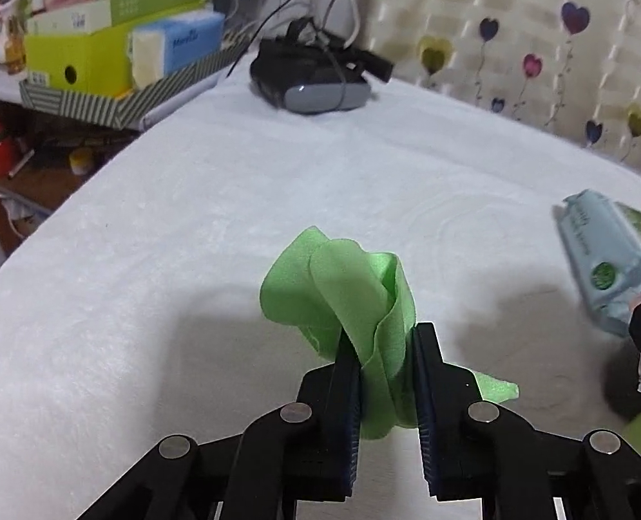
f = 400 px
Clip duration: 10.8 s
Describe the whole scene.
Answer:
A black two-jaw gripper pinches a light green cloth above a surface draped in white. A dark headset sits at the back, with colourful boxes to the left and a light blue packet to the right. Behind it all is a pale backdrop printed with heart-shaped balloons.
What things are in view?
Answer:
A green cloth held in black gripper jaws, a white-covered surface, a dark headset, a light blue packet, some boxes and a heart-patterned backdrop.
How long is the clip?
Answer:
10.8 seconds
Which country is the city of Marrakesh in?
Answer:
Marrakesh is in Morocco.
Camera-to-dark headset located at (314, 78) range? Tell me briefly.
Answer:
It's 40.6 cm away.
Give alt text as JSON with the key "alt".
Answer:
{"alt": "Black gripper jaws holding a crumpled green cloth over a white-covered surface"}
